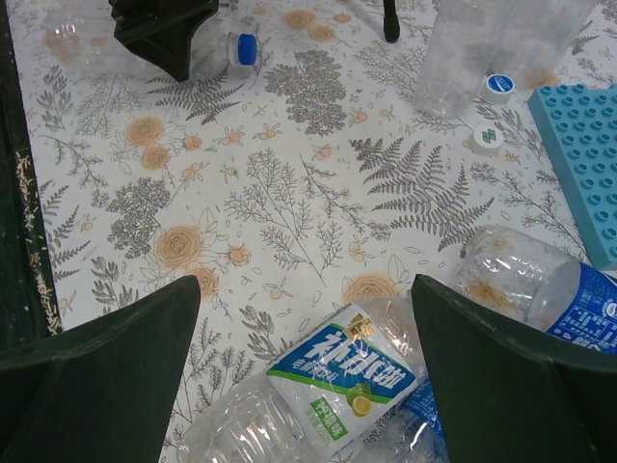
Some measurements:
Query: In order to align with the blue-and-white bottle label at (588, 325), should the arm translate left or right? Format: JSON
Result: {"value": "right"}
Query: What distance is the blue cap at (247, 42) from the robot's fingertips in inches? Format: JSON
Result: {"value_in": 13.7}
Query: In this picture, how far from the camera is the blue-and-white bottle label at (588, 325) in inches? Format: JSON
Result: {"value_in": 9.3}
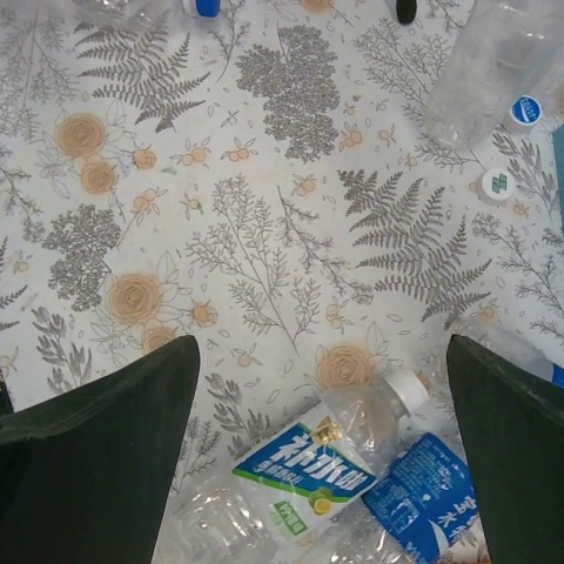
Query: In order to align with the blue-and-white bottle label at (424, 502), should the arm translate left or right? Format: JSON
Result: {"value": "right"}
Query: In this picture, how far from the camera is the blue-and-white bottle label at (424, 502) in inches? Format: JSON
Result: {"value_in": 11.0}
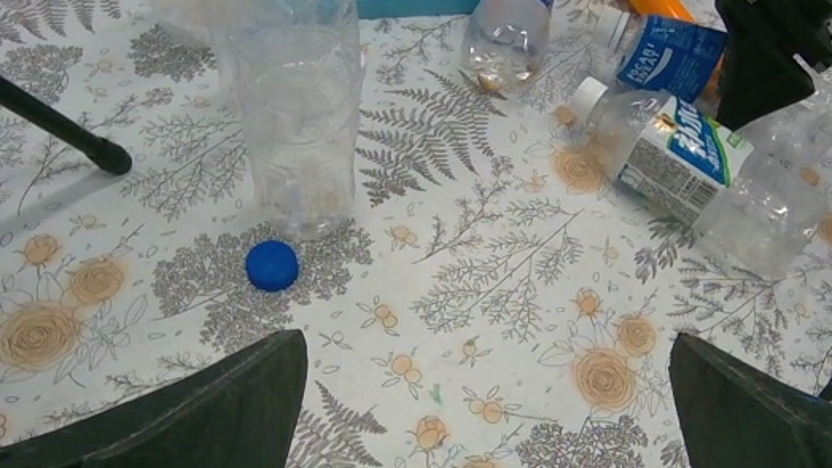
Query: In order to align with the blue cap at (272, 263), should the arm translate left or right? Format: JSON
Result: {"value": "left"}
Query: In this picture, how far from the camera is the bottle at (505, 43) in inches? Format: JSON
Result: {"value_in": 19.4}
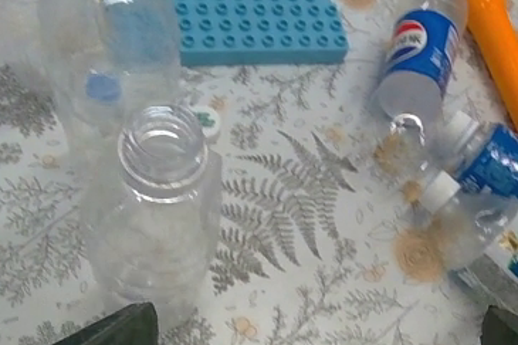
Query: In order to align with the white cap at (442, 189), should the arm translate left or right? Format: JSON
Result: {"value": "right"}
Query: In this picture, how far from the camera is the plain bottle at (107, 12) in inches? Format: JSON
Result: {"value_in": 9.5}
